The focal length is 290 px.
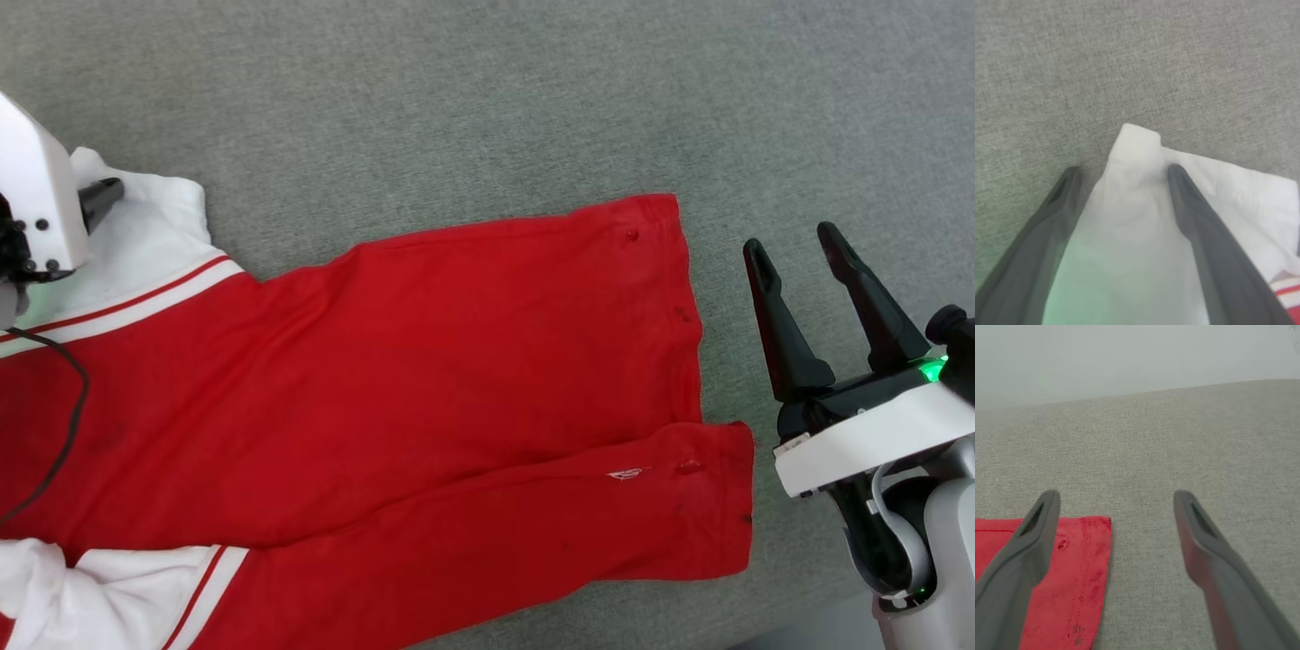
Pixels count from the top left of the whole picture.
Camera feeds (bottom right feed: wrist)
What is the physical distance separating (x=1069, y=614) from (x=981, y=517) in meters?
0.114

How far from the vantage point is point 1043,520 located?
86 millimetres

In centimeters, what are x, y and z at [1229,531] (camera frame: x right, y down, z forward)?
(6.3, 3.0, 20.4)

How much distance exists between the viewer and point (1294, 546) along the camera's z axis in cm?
19.5

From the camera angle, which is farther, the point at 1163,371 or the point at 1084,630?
the point at 1163,371

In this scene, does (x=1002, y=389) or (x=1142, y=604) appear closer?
(x=1142, y=604)

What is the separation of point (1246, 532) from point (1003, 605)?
17.6cm

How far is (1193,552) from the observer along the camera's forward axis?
3.31 inches

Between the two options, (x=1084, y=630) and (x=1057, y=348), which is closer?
(x=1084, y=630)

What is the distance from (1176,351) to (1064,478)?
0.379m

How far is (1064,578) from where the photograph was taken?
176 millimetres

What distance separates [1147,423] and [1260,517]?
15.5cm

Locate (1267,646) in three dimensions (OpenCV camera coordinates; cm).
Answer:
(2.6, 3.2, 6.0)

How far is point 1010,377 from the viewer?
0.513 meters

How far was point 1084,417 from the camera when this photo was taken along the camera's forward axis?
336 mm

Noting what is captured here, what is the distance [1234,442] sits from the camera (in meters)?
0.276

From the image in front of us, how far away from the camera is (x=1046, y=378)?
1.707 feet
